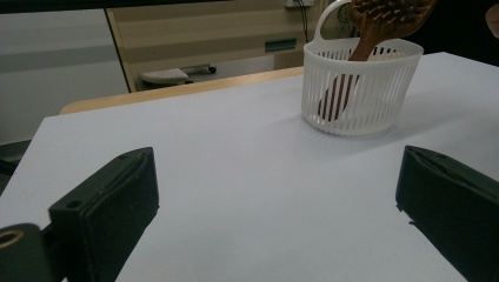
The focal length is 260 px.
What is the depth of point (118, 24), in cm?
118.4
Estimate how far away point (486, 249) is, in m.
0.062
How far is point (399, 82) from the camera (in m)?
0.278
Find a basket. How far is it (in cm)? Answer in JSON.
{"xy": [359, 88], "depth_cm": 27.1}
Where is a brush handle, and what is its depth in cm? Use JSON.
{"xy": [344, 82], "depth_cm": 27.2}
